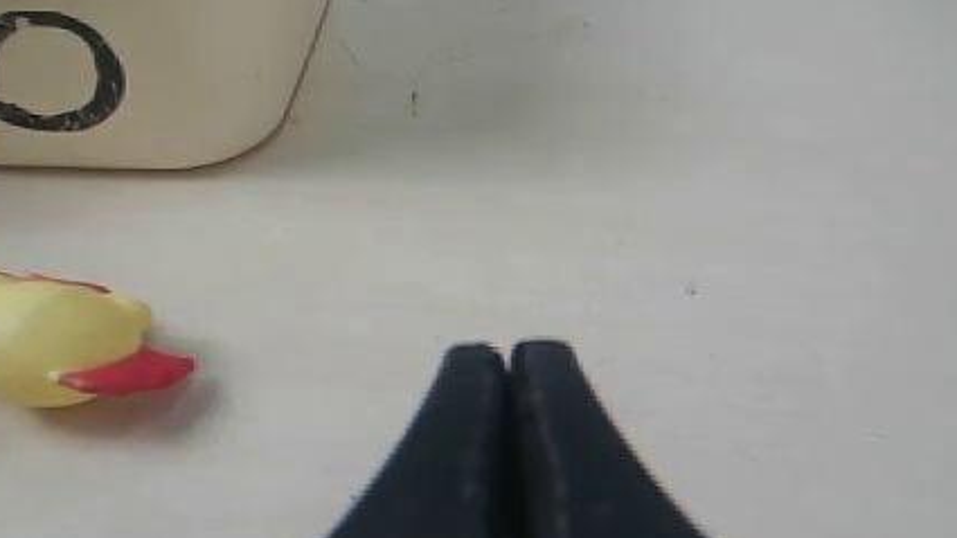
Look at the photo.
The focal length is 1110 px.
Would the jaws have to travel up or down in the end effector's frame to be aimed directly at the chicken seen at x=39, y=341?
For pointing at the chicken seen at x=39, y=341, the required vertical shift in the gripper's own frame is down.
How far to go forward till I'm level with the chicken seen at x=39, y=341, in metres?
Ignoring sideways offset, the chicken seen at x=39, y=341 is ahead of the fingertips along the gripper's pointing direction by 0.203 metres.
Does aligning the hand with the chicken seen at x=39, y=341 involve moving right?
No
